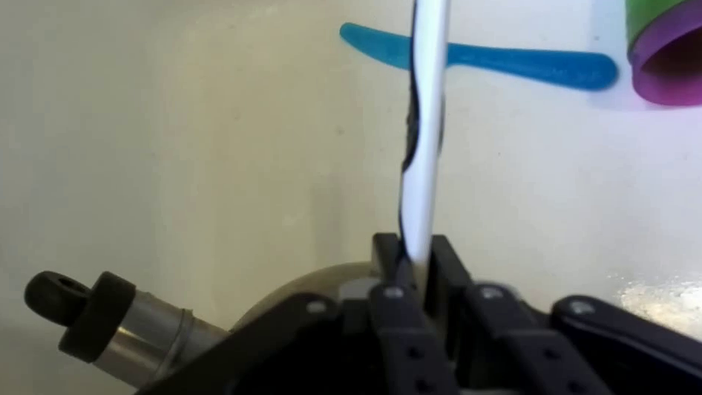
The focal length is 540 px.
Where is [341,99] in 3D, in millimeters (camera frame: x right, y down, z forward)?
(-7, -66, 371)

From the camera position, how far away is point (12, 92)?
274mm

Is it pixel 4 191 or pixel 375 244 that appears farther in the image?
pixel 4 191

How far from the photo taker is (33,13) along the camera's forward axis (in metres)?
0.295

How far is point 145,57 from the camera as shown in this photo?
38.1 cm

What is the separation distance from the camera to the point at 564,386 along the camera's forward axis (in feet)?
0.296

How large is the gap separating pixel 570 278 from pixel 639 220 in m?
0.049

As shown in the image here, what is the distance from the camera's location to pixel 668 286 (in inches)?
11.95

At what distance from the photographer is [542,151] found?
0.337 m

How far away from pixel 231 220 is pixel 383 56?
0.495 ft

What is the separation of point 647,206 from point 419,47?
22.9cm

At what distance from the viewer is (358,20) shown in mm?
383

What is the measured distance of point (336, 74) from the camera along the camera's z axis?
1.237 feet

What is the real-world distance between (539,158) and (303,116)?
0.503 feet

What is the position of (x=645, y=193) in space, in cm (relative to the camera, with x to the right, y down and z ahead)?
(16.4, -0.2, 31.9)

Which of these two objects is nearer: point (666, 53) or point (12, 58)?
point (12, 58)

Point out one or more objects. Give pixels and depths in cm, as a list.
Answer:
- blue knife [536, 67]: 34.9 cm

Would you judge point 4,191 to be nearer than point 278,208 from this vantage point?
Yes
